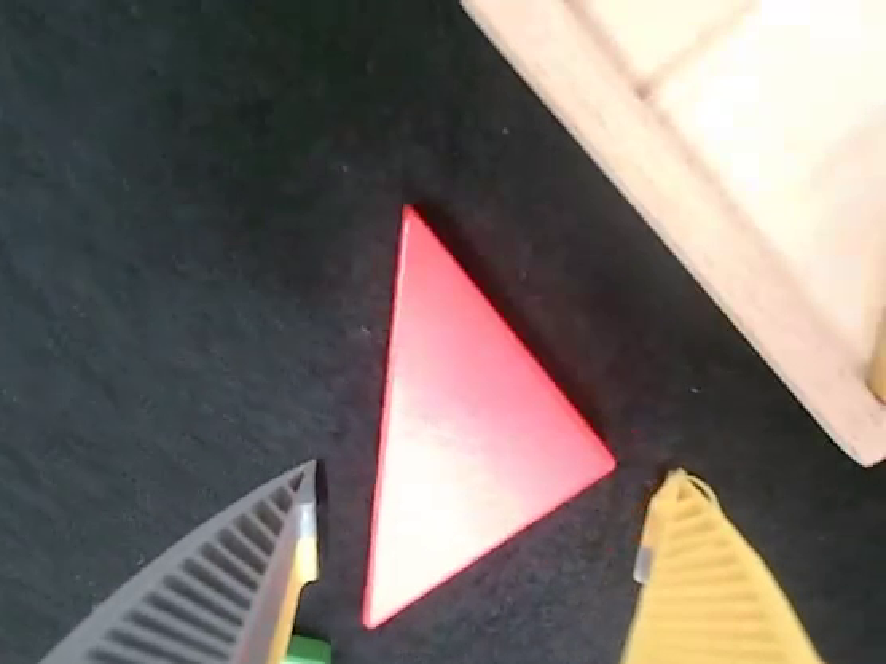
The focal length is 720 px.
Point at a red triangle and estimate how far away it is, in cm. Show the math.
Location: (488, 446)
Edges: (382, 416), (596, 437)
Size in pixels = √((596 − 382)² + (437 − 416)²) = 215 px
Real size ≈ 4.4 cm
Depth = focal length × real size / size in pixels = 720 × 4.4 / 215 = 14.7 cm
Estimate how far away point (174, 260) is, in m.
0.14
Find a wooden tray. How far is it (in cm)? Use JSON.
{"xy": [732, 115], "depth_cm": 12.1}
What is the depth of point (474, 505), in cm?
15.2
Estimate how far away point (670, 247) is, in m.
0.14
